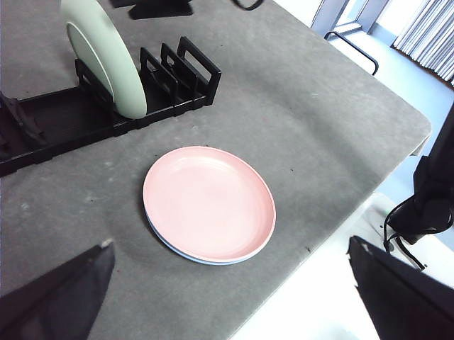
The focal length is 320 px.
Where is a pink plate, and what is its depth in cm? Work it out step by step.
Position in the image: (210, 202)
Edge pixels: (144, 205), (274, 205)
Size in pixels = 274 - 144 = 130 px
Real size ≈ 20.0 cm
Distance = focal length · real size / size in pixels = 320 · 20.0 / 130 = 49.2 cm
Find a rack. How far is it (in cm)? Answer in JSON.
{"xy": [57, 128], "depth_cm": 50.2}
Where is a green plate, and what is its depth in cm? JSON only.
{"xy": [102, 57], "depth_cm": 41.1}
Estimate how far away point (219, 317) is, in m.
0.403
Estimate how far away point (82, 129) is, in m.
0.515
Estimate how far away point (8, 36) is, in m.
0.606
